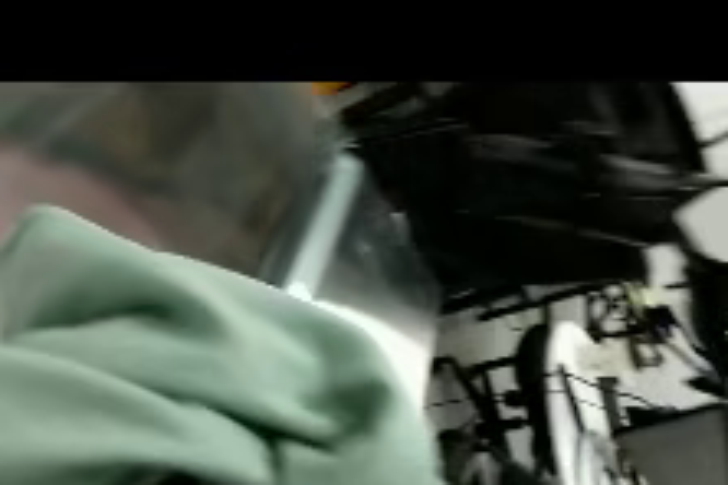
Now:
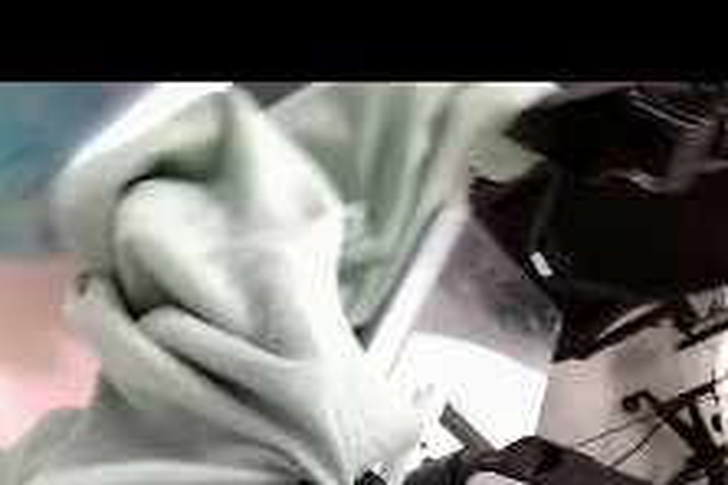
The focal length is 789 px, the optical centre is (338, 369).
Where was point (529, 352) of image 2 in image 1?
[416, 327]
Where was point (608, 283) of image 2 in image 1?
[467, 258]
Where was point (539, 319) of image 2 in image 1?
[424, 292]
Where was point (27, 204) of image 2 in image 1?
out of view
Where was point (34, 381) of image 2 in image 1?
out of view
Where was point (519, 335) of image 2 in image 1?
[413, 310]
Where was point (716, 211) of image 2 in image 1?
[586, 211]
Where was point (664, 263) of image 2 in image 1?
[525, 250]
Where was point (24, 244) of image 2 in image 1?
out of view
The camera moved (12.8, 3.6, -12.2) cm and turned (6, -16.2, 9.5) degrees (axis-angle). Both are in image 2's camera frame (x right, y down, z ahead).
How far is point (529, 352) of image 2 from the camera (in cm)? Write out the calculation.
Same point in image 1: (416, 327)
Lens distortion: small
Corrected for the turn = (416, 327) rotated by (-6, 16.2, -9.5) degrees = (651, 377)
Disparity in x = 651 - 529 = 122 px
Pixels from centre = 651 - 338 = 313 px
Depth = (focal length × move right - pixels from centre × move ahead) / disparity = (789 × 12.8 - 313 × (-12.2)) / 122 = (10099.2 - (-3818.6)) / 122 = 13917.8 / 122 = 114.1 cm
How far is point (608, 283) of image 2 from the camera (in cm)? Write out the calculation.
Same point in image 1: (467, 258)
Lens distortion: small
Corrected for the turn = (467, 258) rotated by (-6, 16.2, -9.5) degrees = (695, 295)
Disparity in x = 695 - 608 = 87 px
Pixels from centre = 695 - 338 = 357 px
Depth = (focal length × move right - pixels from centre × move ahead) / disparity = (789 × 12.8 - 357 × (-12.2)) / 87 = (10099.2 - (-4355.4)) / 87 = 14454.6 / 87 = 166.1 cm
